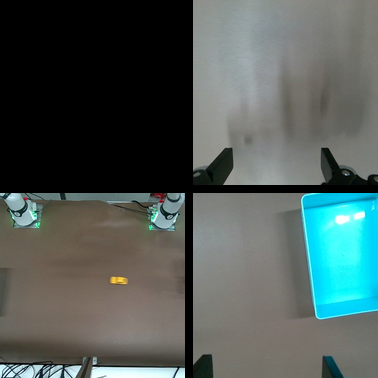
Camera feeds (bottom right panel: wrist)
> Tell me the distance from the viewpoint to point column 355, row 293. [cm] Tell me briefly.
Point column 355, row 293 sits 60.6 centimetres from the camera.
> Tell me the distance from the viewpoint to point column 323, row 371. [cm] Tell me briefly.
Point column 323, row 371 sits 14.4 centimetres from the camera.
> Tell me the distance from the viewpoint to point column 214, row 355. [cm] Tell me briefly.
Point column 214, row 355 sits 63.0 centimetres from the camera.
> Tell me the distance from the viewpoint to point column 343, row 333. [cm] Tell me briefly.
Point column 343, row 333 sits 62.5 centimetres from the camera.
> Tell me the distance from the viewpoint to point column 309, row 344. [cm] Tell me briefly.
Point column 309, row 344 sits 62.9 centimetres from the camera.
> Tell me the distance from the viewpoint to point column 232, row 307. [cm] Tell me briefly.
Point column 232, row 307 sits 60.2 centimetres from the camera.
